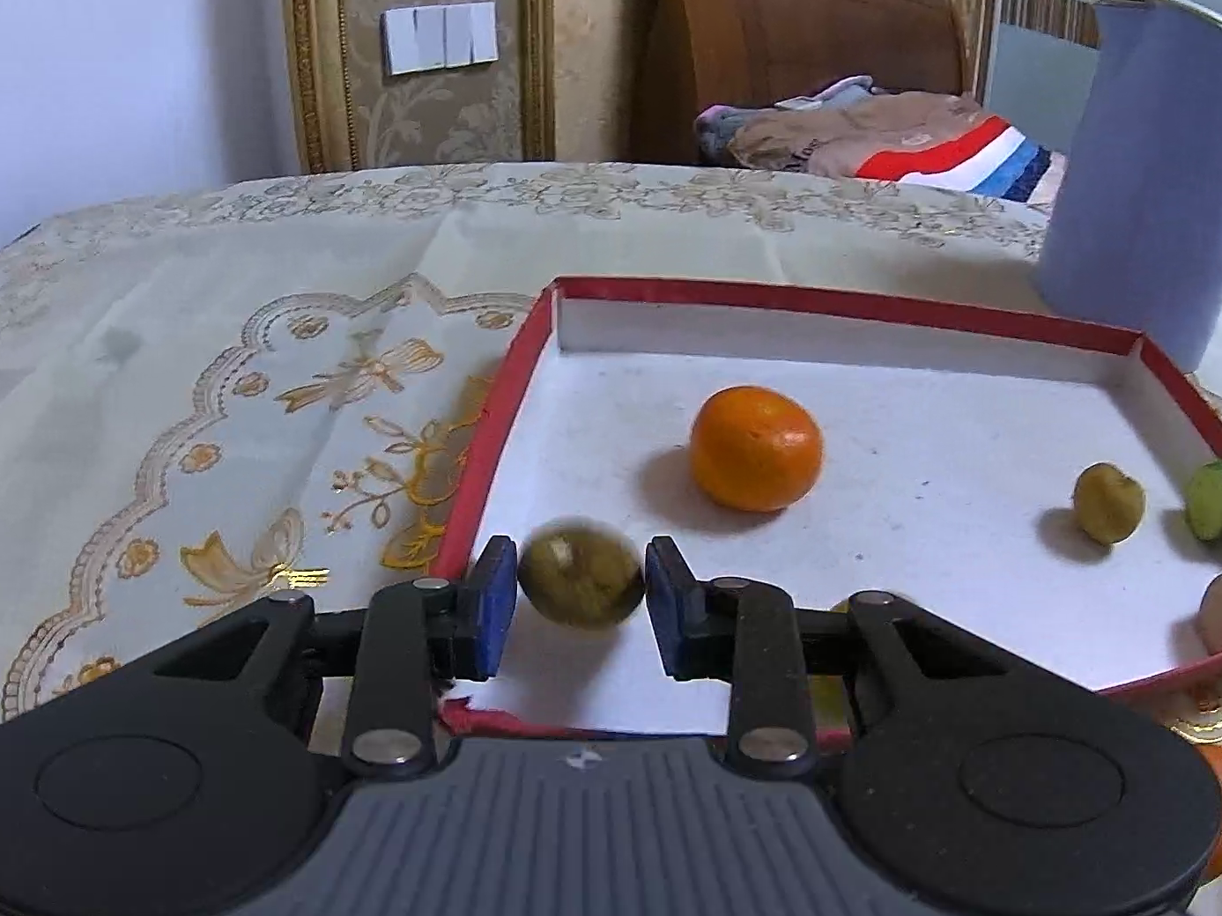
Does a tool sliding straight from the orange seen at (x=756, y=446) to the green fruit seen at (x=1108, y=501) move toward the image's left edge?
no
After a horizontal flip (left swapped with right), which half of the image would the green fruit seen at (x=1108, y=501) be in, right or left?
left
